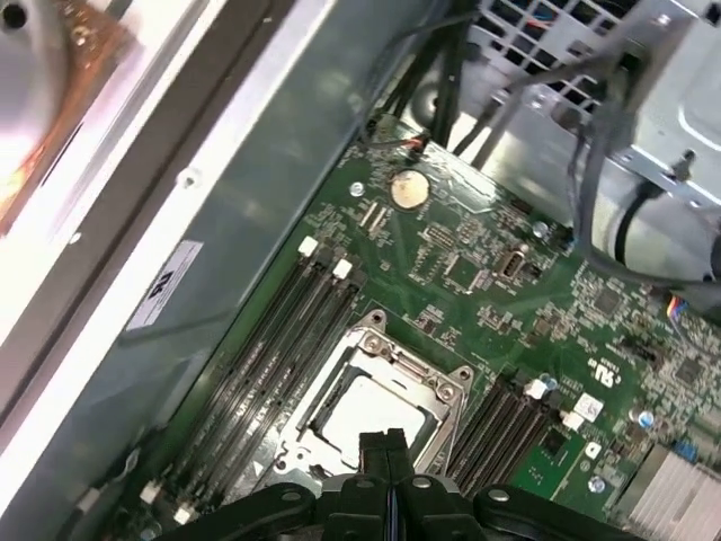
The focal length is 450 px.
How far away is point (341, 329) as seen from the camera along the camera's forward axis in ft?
0.780

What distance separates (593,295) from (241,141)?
8.48 inches

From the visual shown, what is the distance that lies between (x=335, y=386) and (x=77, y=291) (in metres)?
0.161

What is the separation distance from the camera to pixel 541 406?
22.6 cm

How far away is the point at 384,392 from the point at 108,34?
0.834 feet

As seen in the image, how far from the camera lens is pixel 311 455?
234 mm

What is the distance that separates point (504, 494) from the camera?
4.22 inches

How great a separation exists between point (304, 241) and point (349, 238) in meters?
0.028

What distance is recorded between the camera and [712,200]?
0.159 m

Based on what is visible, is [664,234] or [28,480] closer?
[28,480]

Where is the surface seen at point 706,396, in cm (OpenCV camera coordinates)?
(18.9, 6.5, 23.9)

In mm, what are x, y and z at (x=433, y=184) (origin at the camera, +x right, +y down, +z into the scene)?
(40, -49, 240)

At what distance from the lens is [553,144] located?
25.4 centimetres

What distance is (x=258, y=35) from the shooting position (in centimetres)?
8.9

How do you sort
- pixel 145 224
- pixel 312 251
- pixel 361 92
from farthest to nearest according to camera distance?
pixel 312 251 → pixel 361 92 → pixel 145 224

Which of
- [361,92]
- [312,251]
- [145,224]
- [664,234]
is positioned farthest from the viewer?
[664,234]

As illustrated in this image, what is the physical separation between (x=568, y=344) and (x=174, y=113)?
0.223 meters

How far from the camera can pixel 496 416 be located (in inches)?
9.26

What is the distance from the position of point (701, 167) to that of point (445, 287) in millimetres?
120

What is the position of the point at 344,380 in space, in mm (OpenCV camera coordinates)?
(-7, 55, 233)

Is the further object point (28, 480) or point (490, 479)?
point (490, 479)

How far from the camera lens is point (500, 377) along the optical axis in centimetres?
23.7

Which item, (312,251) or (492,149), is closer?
(312,251)
